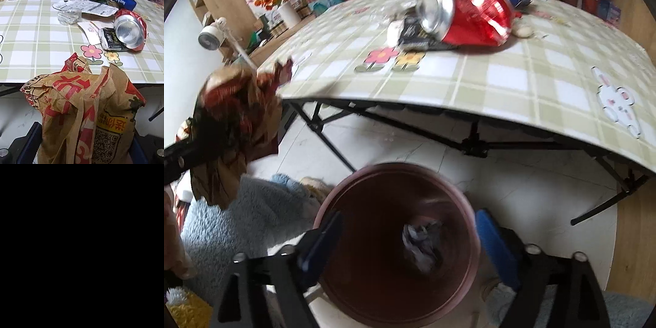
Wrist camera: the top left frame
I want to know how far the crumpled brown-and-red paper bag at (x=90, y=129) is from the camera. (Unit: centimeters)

The depth is 8.2 centimeters.

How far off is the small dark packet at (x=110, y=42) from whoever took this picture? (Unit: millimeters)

Roughly 271 millimeters.

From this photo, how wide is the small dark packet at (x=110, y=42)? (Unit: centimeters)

Something like 5.6 centimeters.

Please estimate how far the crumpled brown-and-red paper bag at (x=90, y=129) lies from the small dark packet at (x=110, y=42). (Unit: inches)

That's roughly 8.8 inches.

